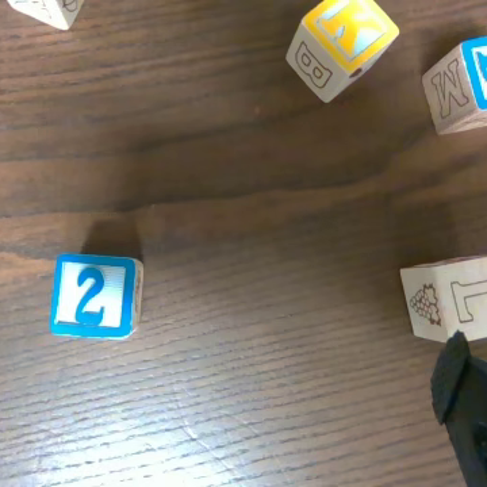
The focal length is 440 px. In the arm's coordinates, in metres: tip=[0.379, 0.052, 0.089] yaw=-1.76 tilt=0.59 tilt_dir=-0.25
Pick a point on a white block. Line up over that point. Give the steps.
White block: at (459, 291)
Spot straight below the gripper: (195, 356)
Gap right in the picture ≈ 0.101 m
Gap up in the picture ≈ 0.027 m
Picture right, in the arm's axes = (cos(yaw), sin(yaw)) = (cos(-1.76), sin(-1.76)) = (-0.188, -0.982)
Picture up, in the arm's axes = (-sin(yaw), cos(yaw)) = (0.982, -0.188)
Move = gap right × picture right + gap up × picture up = 0.101 × (-0.188, -0.982) + 0.027 × (0.982, -0.188) = (0.008, -0.104) m
Goal = tip + move = (0.379, 0.052) + (0.008, -0.104) = (0.387, -0.052) m
Length of the move = √(0.008² + (-0.104)²) = 0.104 m
Already lined up (within 0.02 m)? 0.104 ≥ 0.02, so no
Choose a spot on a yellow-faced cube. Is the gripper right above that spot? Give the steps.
Yellow-faced cube: at (348, 31)
Spot straight below the gripper: (195, 356)
Gap right in the picture ≈ 0.059 m
Gap up in the picture ≈ 0.132 m
Picture right, in the arm's axes = (cos(yaw), sin(yaw)) = (cos(-1.76), sin(-1.76)) = (-0.188, -0.982)
Picture up, in the arm's axes = (-sin(yaw), cos(yaw)) = (0.982, -0.188)
Move = gap right × picture right + gap up × picture up = 0.059 × (-0.188, -0.982) + 0.132 × (0.982, -0.188) = (0.119, -0.083) m
Goal = tip + move = (0.379, 0.052) + (0.119, -0.083) = (0.498, -0.031) m
Length of the move = √(0.119² + (-0.083)²) = 0.145 m
Lined up (within 0.02 m)? 0.145 ≥ 0.02, so no
